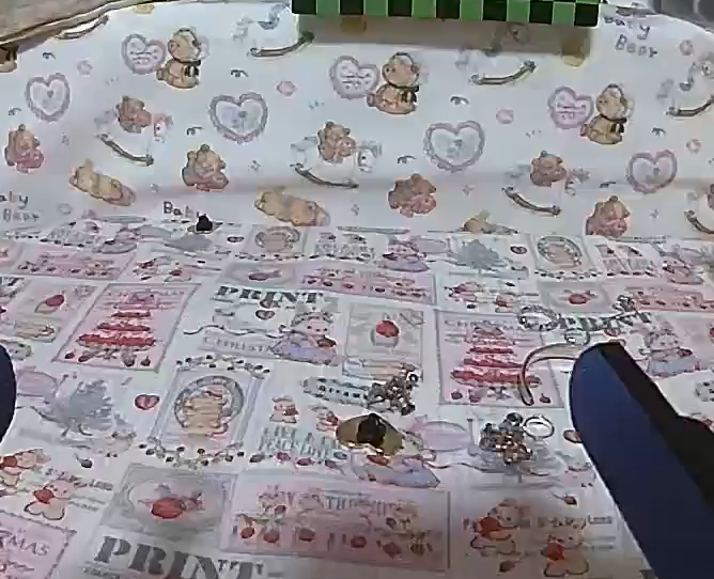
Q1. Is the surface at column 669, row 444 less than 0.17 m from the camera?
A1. Yep.

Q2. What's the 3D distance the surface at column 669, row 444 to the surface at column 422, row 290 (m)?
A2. About 0.273 m.

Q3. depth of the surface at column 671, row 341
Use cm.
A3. About 30.7 cm.

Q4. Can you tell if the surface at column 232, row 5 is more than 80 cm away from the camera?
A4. Nope.

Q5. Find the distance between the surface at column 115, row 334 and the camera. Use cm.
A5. About 30.2 cm.

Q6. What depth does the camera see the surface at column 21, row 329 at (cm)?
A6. About 30.2 cm.

